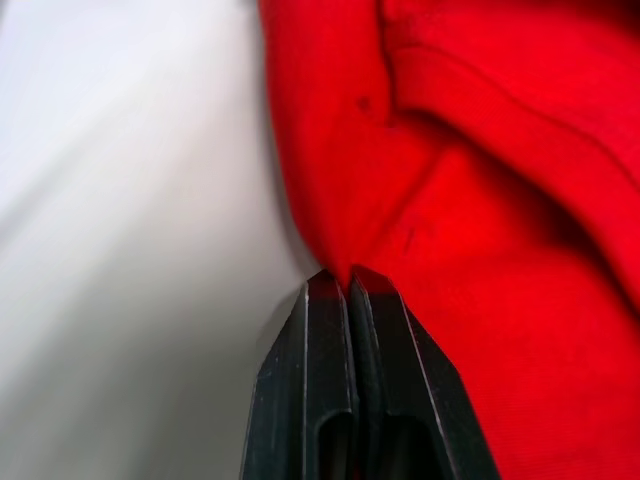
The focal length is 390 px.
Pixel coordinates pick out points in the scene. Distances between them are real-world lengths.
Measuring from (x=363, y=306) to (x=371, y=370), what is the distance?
0.043 feet

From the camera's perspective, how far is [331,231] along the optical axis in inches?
3.62

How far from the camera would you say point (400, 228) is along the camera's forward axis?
3.94 inches

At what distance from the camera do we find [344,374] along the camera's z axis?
60 millimetres

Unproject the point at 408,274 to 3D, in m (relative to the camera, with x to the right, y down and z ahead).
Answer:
(0.022, 0.009, 0.099)

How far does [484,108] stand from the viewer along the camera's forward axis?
105 millimetres

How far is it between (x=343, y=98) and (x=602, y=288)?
0.272 feet

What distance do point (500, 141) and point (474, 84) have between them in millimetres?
17

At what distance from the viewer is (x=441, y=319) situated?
0.10 m

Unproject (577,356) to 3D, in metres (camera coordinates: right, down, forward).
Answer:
(0.062, 0.029, 0.095)

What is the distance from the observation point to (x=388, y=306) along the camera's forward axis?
72 millimetres

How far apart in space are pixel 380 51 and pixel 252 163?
0.160ft

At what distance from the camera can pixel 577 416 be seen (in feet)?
0.30

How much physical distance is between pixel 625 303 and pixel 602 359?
0.65 inches

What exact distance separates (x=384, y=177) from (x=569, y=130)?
2.01 inches

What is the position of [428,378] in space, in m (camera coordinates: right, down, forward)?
(0.017, 0.022, 0.061)

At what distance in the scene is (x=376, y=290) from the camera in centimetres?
7.6

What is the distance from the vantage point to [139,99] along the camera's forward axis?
0.11 meters
